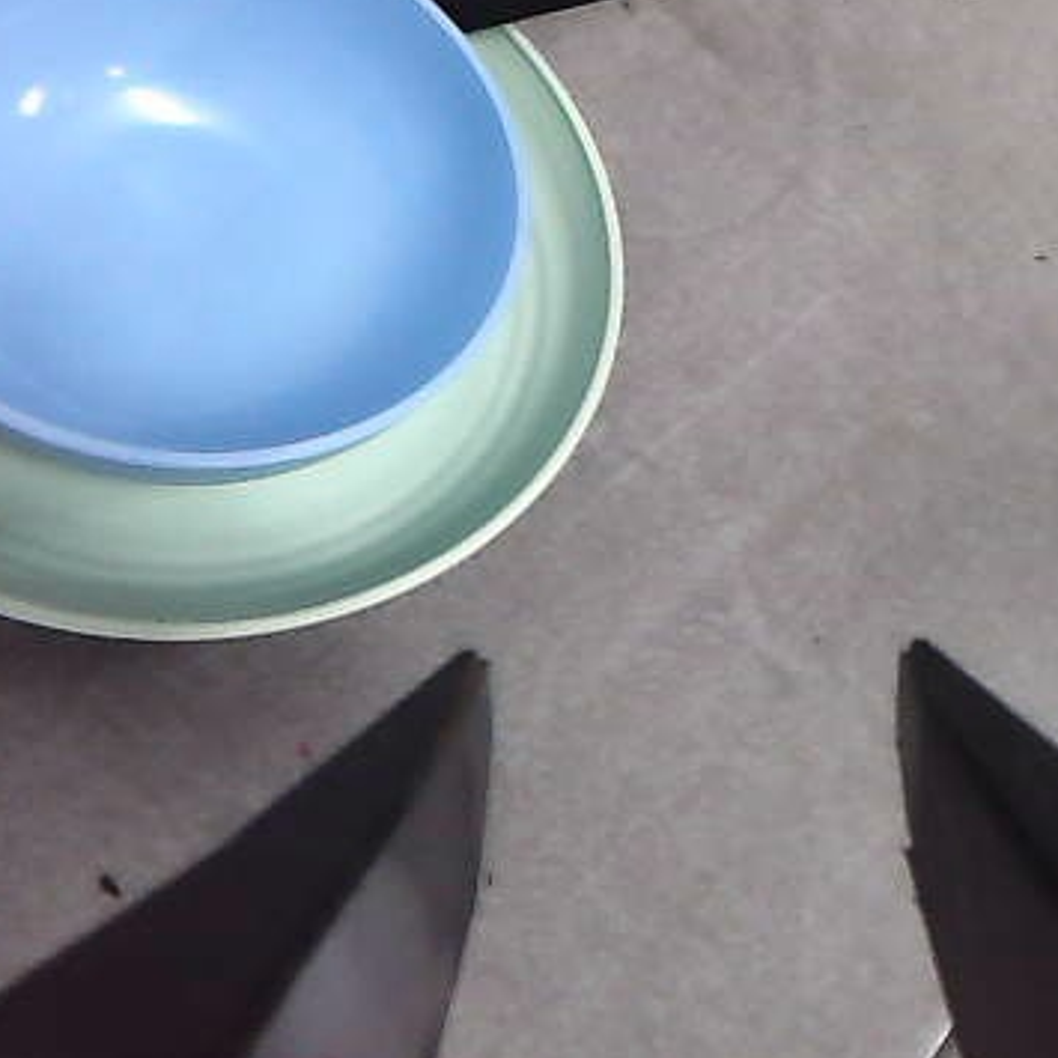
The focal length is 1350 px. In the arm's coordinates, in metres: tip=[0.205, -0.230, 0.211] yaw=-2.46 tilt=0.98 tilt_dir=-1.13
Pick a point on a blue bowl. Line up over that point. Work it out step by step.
Blue bowl: pixel (156, 168)
Going straight down, the gripper lands at: (397, 997)
Offset right in the picture ≈ -0.080 m
Offset up in the picture ≈ 0.165 m
Picture right, in the arm's axes = (cos(yaw), sin(yaw)) = (cos(-2.46), sin(-2.46)) = (-0.777, -0.630)
Picture up, in the arm's axes = (-sin(yaw), cos(yaw)) = (0.630, -0.777)
Move = offset right * picture right + offset up * picture up = -0.080 * (-0.777, -0.630) + 0.165 * (0.630, -0.777) = (0.166, -0.078) m
Target = tip + move = (0.205, -0.230) + (0.166, -0.078) = (0.371, -0.308) m
Distance to move = sqrt(0.166^2 + (-0.078)^2) = 0.183 m
Lined up to begin with (within 0.02 m)? 0.183 >= 0.02, so no
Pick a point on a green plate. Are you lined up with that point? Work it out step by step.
Green plate: pixel (531, 394)
Going straight down, the gripper lands at: (397, 997)
Offset right in the picture ≈ 0.011 m
Offset up in the picture ≈ 0.121 m
Picture right, in the arm's axes = (cos(yaw), sin(yaw)) = (cos(-2.46), sin(-2.46)) = (-0.777, -0.630)
Picture up, in the arm's axes = (-sin(yaw), cos(yaw)) = (0.630, -0.777)
Move = offset right * picture right + offset up * picture up = 0.011 * (-0.777, -0.630) + 0.121 * (0.630, -0.777) = (0.068, -0.101) m
Target = tip + move = (0.205, -0.230) + (0.068, -0.101) = (0.273, -0.331) m
Distance to move = sqrt(0.068^2 + (-0.101)^2) = 0.122 m
Lined up (within 0.02 m)? 0.122 >= 0.02, so no
